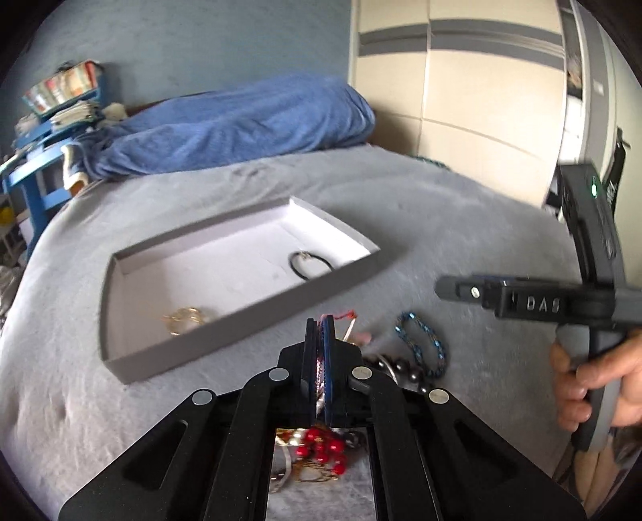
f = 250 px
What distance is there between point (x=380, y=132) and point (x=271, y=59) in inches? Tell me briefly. The real-world distance between point (x=380, y=132) and point (x=271, y=59) is approximately 39.7 inches.
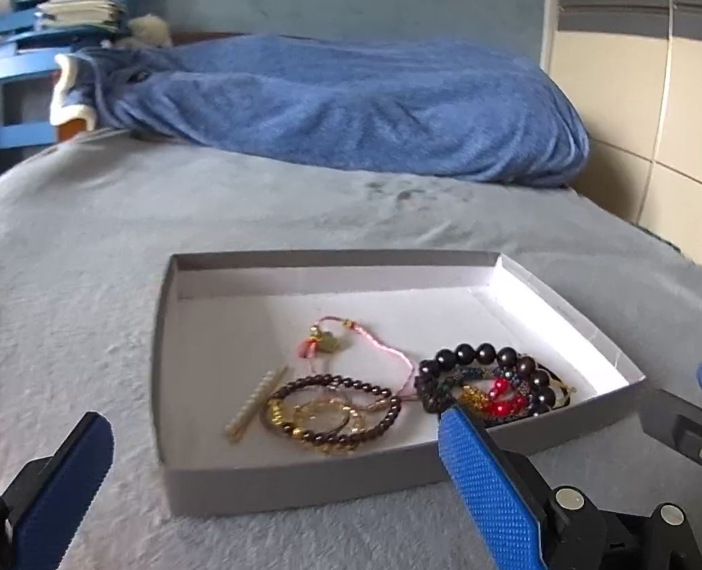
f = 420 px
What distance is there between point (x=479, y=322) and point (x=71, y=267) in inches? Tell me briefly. The real-world distance between point (x=479, y=322) and point (x=71, y=267) is approximately 13.6 inches.
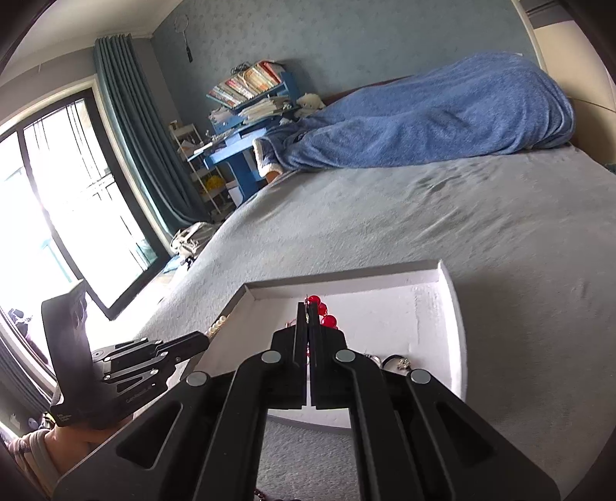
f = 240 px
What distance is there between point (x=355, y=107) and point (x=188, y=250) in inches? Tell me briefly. The real-world distance between point (x=355, y=107) and point (x=188, y=250) is approximately 53.7 inches.
